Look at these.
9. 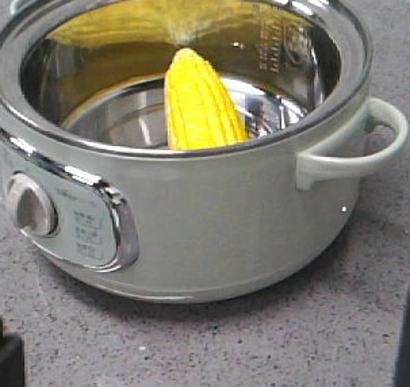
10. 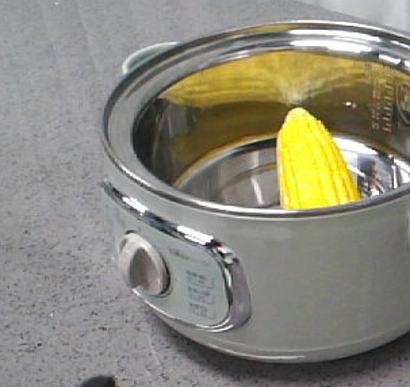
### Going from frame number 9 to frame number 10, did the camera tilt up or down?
Up

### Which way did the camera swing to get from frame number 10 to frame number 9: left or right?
Right

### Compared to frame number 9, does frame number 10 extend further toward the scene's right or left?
Left

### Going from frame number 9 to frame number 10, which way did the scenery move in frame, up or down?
Down

